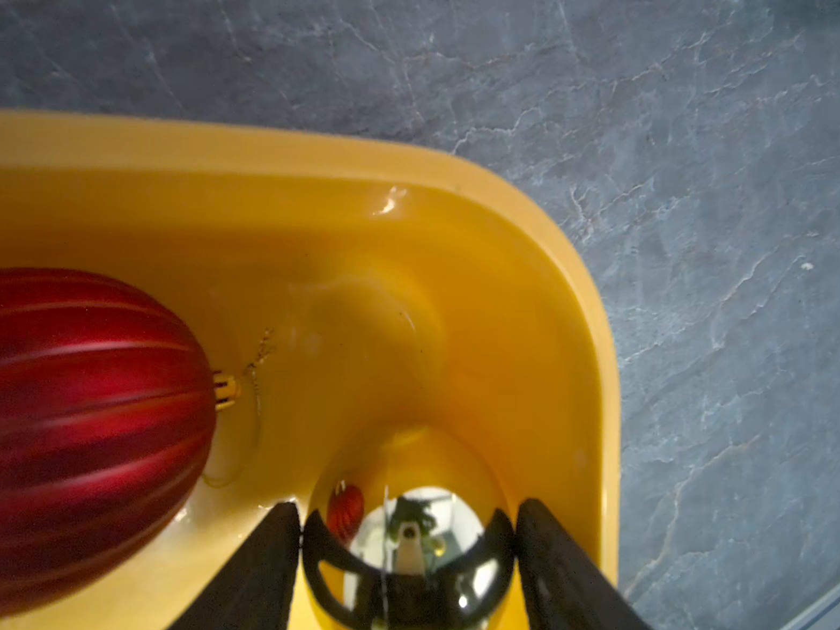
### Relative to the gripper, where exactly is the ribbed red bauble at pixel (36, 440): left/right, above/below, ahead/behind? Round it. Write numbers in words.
left two inches, up two inches, back one inch

